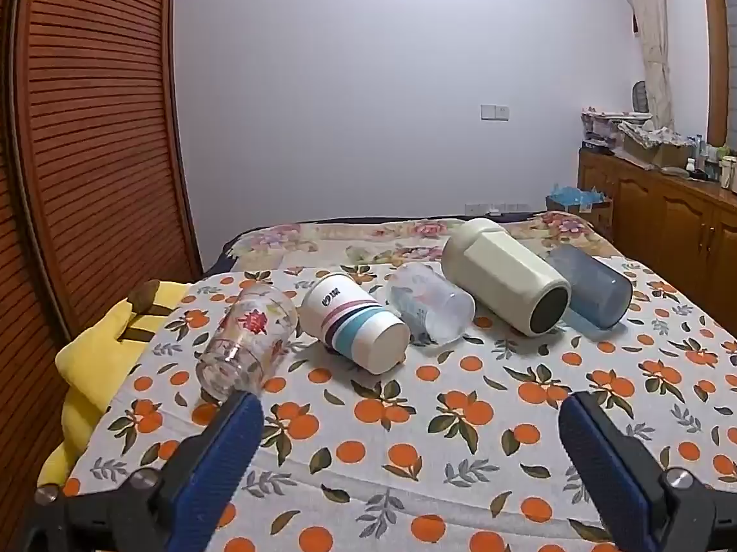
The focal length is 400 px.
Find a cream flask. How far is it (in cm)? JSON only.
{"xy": [503, 277], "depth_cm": 38.9}
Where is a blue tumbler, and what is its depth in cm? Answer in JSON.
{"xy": [594, 290], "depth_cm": 39.3}
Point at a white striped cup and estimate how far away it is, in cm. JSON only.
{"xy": [351, 323], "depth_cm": 33.2}
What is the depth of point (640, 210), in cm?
175.5
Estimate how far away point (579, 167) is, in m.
2.316
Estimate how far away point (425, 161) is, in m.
2.238
